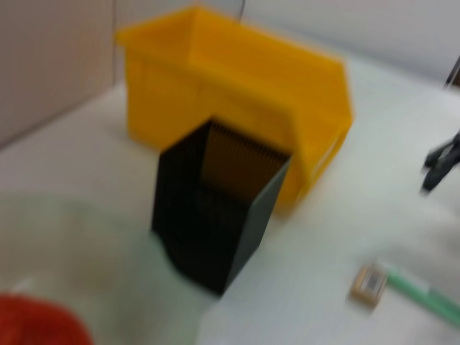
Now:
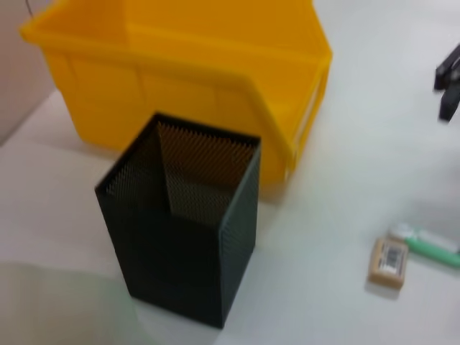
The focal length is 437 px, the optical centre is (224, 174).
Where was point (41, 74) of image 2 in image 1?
[106, 73]
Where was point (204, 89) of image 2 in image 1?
[250, 110]
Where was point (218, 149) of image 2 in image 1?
[254, 156]
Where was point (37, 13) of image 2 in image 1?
[119, 23]
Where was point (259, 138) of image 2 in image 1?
[290, 155]
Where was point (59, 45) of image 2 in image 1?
[142, 50]
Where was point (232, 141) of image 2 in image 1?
[267, 152]
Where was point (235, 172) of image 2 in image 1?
[262, 178]
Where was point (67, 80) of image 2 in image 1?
[137, 80]
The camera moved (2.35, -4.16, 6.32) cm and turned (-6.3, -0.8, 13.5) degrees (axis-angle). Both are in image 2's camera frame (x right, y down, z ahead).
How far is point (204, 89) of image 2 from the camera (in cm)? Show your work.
Match in image 1: (250, 110)
Lens distortion: small
With the camera's turn undone = (250, 110) rotated by (6.3, 0.8, -13.5) degrees = (235, 55)
Parallax in y = 55 − 89 = -34 px
Pixels from centre = 55 − 174 = -119 px
Depth = (focal length × move down − pixels from centre × move ahead) / parallax = (437 × (-4.16) − (-119) × 6.32) / (-34) = (-1817.92 − (-752.08)) / (-34) = -1065.84 / (-34) = 31.3 cm
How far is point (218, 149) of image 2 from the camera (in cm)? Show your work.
Match in image 1: (254, 156)
Lens distortion: small
With the camera's turn undone = (254, 156) rotated by (6.3, 0.8, -13.5) degrees = (250, 101)
Parallax in y = 101 − 149 = -48 px
Pixels from centre = 101 − 174 = -73 px
Depth = (focal length × move down − pixels from centre × move ahead) / parallax = (437 × (-4.16) − (-73) × 6.32) / (-48) = (-1817.92 − (-461.36)) / (-48) = -1356.56 / (-48) = 28.3 cm
